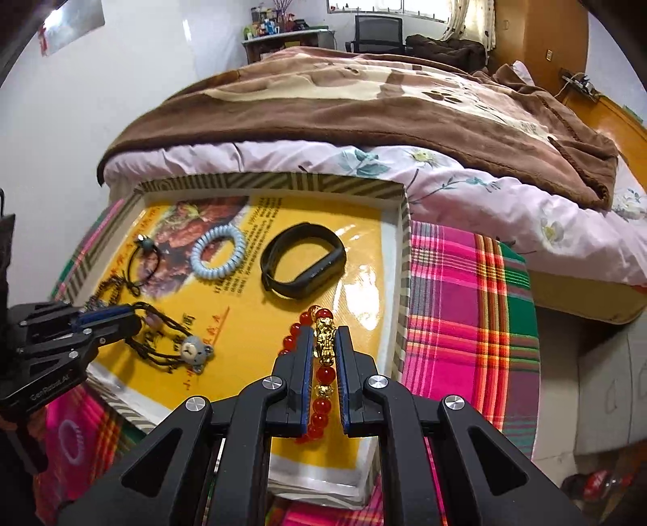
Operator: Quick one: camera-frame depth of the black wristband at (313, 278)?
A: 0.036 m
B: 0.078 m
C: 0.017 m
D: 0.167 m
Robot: D
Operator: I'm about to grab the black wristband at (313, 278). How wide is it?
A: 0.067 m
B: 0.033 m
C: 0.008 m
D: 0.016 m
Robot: A
